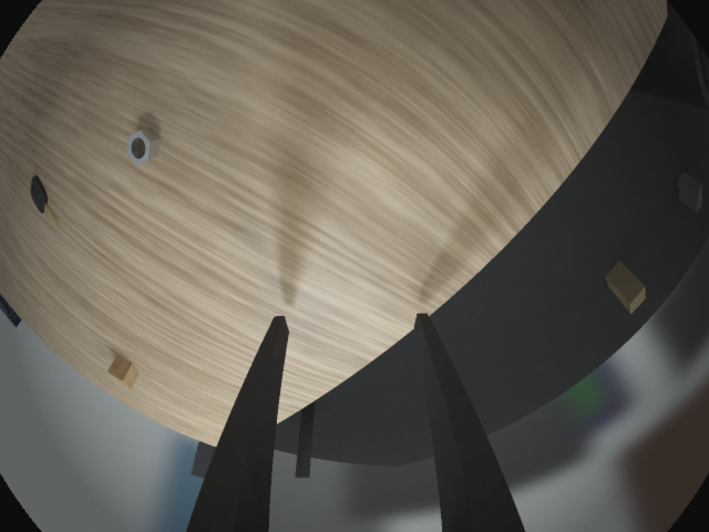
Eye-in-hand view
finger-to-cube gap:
0.242 m
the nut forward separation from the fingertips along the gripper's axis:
0.008 m
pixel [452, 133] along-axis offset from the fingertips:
0.009 m
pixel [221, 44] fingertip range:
0.124 m
